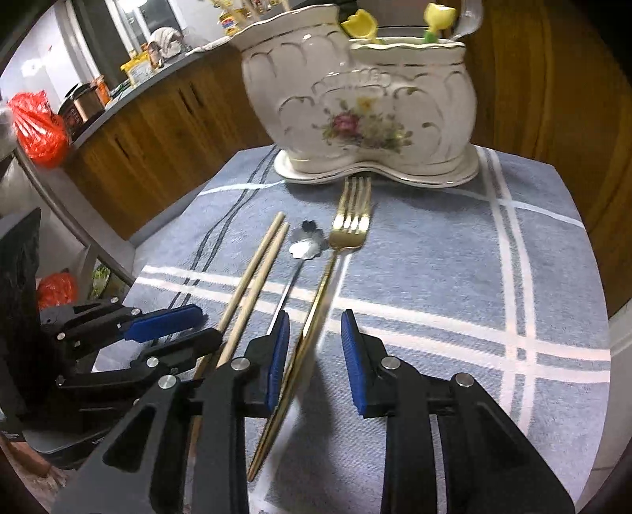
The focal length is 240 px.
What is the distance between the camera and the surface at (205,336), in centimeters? I'd estimate 12.9 cm.
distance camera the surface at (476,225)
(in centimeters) The depth is 14.5 cm.
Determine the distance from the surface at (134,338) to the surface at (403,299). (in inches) They're about 6.7 in apart.
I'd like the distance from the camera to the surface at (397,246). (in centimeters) It's 15.6 cm away.
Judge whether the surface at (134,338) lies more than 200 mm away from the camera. no
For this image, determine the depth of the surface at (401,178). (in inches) Close to 6.3 in.
